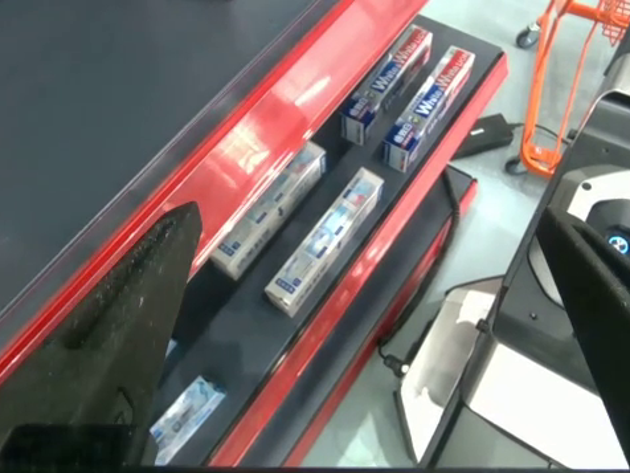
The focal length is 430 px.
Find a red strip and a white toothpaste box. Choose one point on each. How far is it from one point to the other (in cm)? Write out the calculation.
Red strip: pixel (230, 452), depth ≈ 55.4 cm
White toothpaste box: pixel (289, 289), depth ≈ 56.8 cm
Gap in the image plane ≈ 22.2 cm
Depth gap = 56.8 - 55.4 = 1.4 cm
Straight-line distance = √(gap in the image plane² + depth gap²) = √(22.2² + 1.4²) = 22.2 cm
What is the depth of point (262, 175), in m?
0.226
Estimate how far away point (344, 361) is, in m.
0.941
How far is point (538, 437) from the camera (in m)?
0.274
